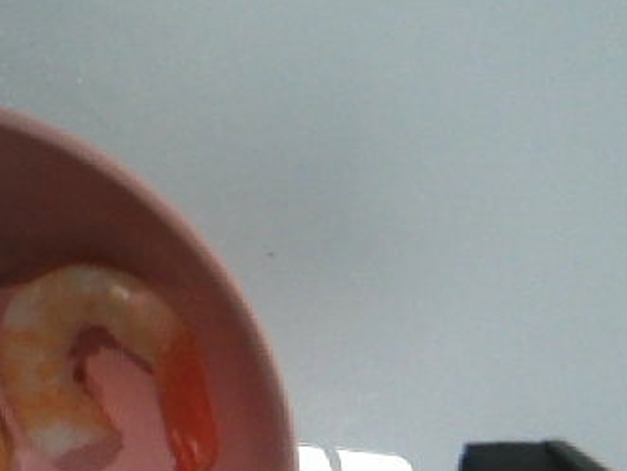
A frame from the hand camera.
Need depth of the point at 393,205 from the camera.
It's roughly 21.8 cm from the lens.
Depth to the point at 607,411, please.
The depth is 22.6 cm.
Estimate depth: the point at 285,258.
21.4 cm or so.
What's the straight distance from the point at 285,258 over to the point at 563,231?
6.4 cm or so.
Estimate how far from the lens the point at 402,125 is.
Approximately 21.9 cm.
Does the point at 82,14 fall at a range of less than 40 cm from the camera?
Yes.
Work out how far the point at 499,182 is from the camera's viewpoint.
22.2 cm or so.
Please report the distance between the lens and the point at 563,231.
Maybe 22.5 cm.
